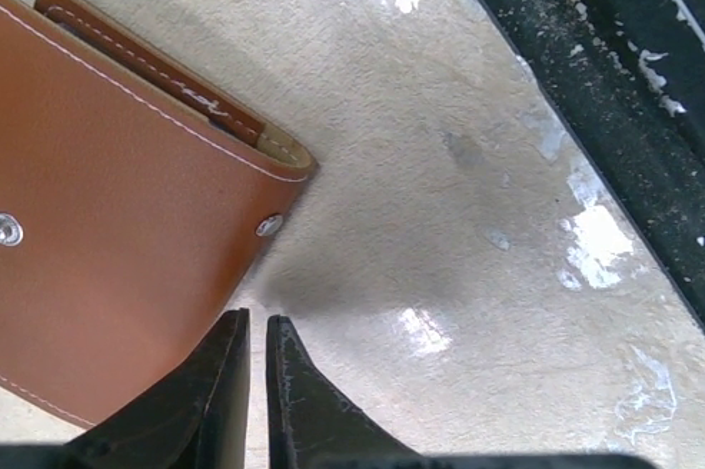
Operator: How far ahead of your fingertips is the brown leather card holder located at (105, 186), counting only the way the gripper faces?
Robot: 1.6 cm along the approach axis.
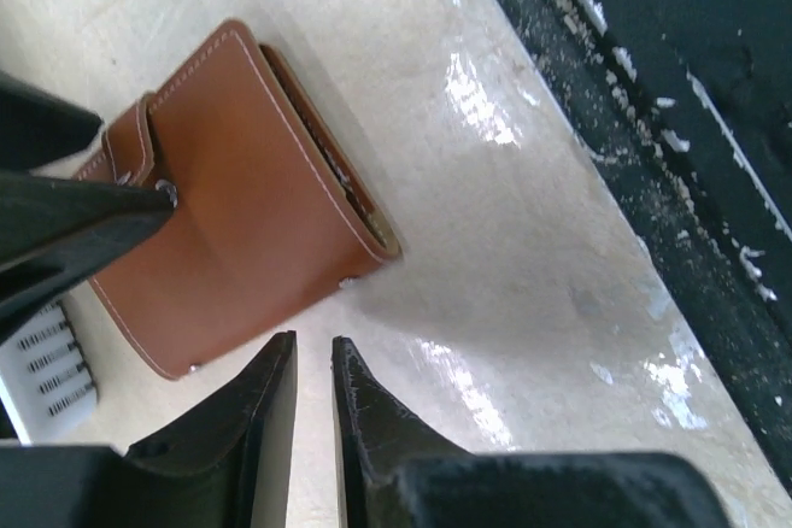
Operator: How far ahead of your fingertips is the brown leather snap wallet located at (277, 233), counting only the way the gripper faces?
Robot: 2.6 cm along the approach axis.
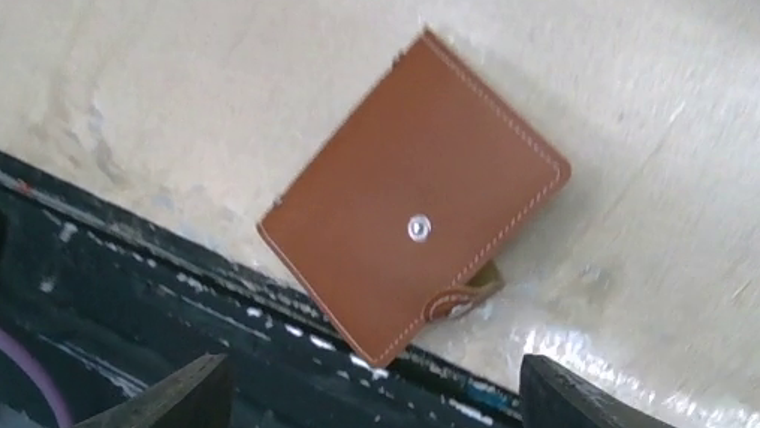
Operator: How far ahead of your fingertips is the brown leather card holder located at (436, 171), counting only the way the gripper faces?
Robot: 9.8 cm along the approach axis.
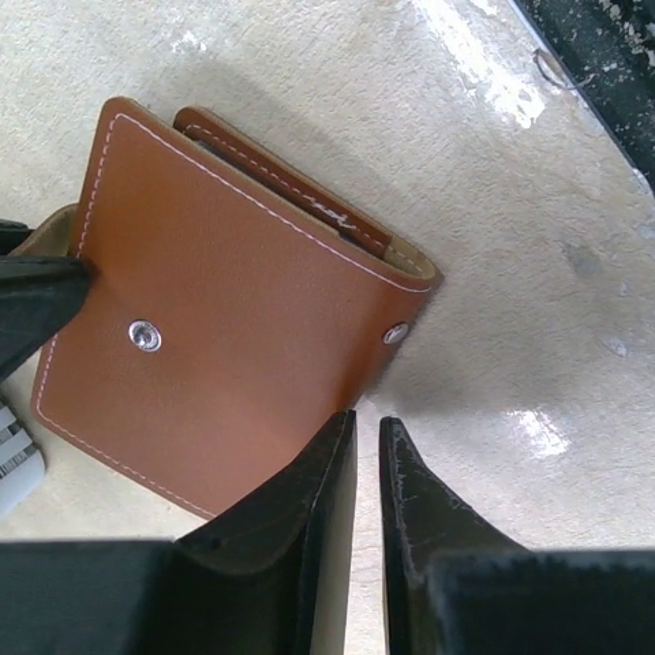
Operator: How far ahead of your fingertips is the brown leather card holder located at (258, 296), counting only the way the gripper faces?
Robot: 1.6 cm along the approach axis.
